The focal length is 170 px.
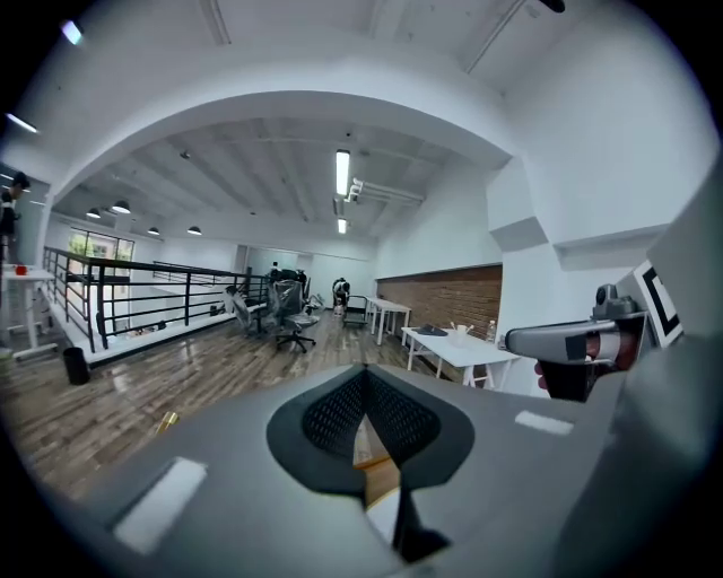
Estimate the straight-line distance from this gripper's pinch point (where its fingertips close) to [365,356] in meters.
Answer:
2.658

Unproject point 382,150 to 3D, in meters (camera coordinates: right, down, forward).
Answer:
(0.264, -1.864, 2.027)

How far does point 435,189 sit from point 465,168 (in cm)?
73.9

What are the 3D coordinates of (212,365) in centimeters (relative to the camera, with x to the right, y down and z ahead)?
(-164.8, 90.0, 139.6)

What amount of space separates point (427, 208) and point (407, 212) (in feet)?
3.212

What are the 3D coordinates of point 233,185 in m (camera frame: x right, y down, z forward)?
(-3.575, -2.689, 3.621)

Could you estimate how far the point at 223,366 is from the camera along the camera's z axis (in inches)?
57.03

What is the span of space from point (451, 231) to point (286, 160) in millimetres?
3302

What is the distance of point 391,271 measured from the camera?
423.4cm

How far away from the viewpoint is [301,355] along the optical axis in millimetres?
2223

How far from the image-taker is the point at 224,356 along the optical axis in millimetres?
1655

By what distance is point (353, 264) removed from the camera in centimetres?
548.8

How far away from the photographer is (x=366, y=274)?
5.551 metres

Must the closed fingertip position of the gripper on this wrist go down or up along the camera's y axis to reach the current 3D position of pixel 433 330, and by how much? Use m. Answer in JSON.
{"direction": "down", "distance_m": 0.344}

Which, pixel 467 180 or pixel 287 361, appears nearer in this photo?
pixel 467 180

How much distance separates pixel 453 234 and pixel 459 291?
711mm

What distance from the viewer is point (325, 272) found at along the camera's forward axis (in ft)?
17.780

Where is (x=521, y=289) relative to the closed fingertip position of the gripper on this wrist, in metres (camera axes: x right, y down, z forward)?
(1.086, -0.010, 0.822)

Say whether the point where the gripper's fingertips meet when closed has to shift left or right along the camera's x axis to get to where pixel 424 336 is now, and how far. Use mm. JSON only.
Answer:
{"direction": "right", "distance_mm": 463}

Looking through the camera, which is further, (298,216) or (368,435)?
(298,216)

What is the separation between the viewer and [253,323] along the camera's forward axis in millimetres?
2523

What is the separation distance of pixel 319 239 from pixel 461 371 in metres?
5.090

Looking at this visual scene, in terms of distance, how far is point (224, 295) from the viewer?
7.393ft

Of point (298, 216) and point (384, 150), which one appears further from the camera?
point (298, 216)

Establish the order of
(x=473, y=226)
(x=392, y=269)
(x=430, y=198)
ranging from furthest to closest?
(x=392, y=269) > (x=430, y=198) > (x=473, y=226)

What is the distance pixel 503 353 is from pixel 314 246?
533.3 centimetres

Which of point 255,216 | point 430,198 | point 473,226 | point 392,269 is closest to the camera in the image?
point 473,226
